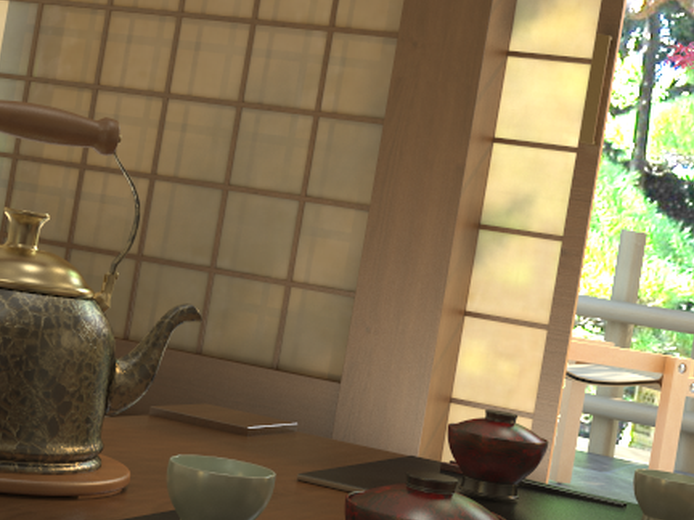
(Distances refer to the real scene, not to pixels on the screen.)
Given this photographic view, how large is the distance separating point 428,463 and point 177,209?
9.27 feet

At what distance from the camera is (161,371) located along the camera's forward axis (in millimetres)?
4237

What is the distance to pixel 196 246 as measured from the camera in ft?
14.0

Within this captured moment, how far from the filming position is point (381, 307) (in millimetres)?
3921

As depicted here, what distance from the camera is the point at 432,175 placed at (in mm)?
3886

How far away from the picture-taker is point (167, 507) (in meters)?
1.11

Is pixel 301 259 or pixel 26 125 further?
pixel 301 259

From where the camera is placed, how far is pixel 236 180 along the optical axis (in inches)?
167

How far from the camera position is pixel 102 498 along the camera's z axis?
3.63 feet

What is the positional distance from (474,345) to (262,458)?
2.60 meters

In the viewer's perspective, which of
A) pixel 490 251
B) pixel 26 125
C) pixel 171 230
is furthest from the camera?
pixel 171 230

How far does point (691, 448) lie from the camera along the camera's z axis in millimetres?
6273

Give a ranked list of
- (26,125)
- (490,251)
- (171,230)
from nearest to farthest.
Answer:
(26,125), (490,251), (171,230)

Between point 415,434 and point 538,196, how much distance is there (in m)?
0.75

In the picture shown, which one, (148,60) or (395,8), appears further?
(148,60)

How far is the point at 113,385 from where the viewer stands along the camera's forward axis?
118cm

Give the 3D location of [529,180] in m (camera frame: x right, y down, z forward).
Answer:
(0.51, -0.22, 3.99)

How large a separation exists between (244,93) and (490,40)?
790 millimetres

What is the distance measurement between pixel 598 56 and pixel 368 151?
70 cm

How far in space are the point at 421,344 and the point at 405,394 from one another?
143 millimetres

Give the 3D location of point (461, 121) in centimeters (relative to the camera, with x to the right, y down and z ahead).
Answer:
(31, -38, 386)

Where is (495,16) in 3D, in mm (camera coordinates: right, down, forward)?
(408, -668, 3893)
